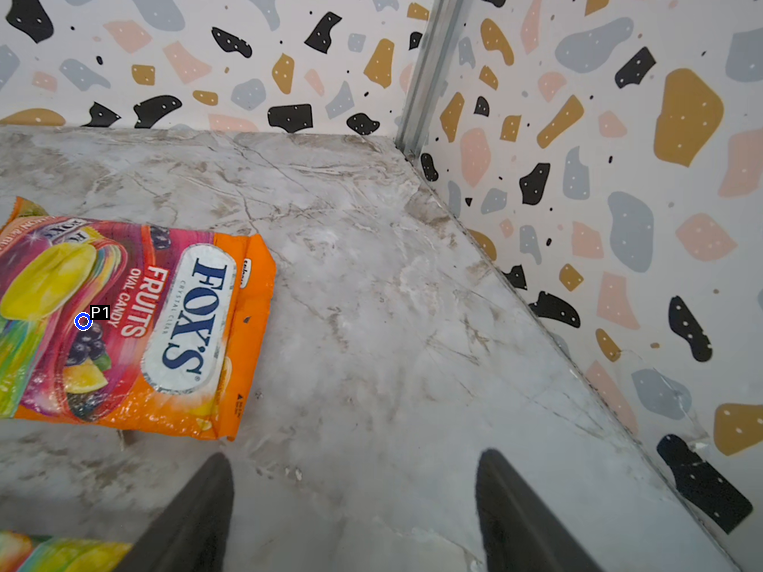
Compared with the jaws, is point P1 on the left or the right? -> left
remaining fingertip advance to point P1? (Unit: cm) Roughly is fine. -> 10
